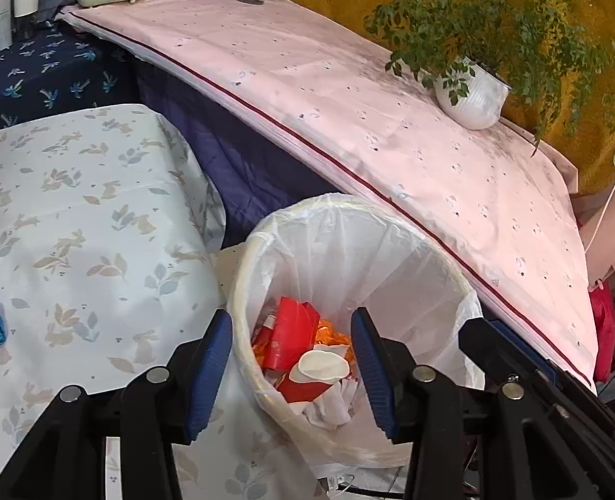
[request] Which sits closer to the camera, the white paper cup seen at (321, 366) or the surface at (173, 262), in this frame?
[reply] the surface at (173, 262)
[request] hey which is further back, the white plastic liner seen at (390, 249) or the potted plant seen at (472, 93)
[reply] the potted plant
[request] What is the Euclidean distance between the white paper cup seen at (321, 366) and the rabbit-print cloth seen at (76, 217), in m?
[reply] 0.29 metres
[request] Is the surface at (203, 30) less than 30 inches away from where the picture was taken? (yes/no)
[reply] yes
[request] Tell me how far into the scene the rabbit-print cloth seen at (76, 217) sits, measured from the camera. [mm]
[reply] 216 millimetres
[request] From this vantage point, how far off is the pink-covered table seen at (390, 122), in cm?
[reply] 44 centimetres
